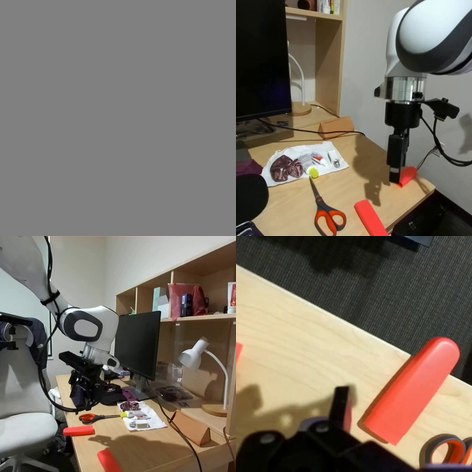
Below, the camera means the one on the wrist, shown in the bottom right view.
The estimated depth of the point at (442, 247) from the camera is one thousand one hundred sixteen millimetres.
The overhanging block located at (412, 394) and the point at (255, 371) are one hundred forty-six millimetres apart.
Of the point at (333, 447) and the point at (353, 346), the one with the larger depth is the point at (353, 346).
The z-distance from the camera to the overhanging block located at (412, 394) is two hundred ninety-six millimetres.
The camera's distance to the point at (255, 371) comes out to two hundred eighty-three millimetres.
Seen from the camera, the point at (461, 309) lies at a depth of one thousand one hundred fifty-three millimetres.
